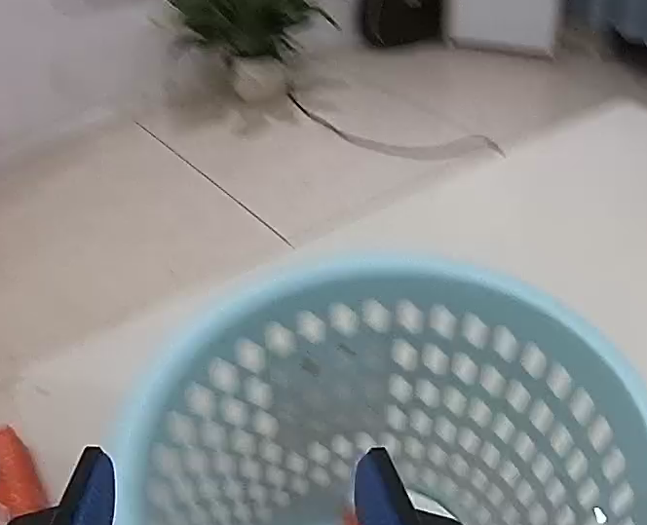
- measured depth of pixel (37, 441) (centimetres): 53.0
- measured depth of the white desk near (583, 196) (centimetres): 84.3
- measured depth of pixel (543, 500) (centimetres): 34.0
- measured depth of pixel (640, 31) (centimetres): 218.6
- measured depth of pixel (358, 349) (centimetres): 37.0
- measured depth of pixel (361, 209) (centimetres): 150.1
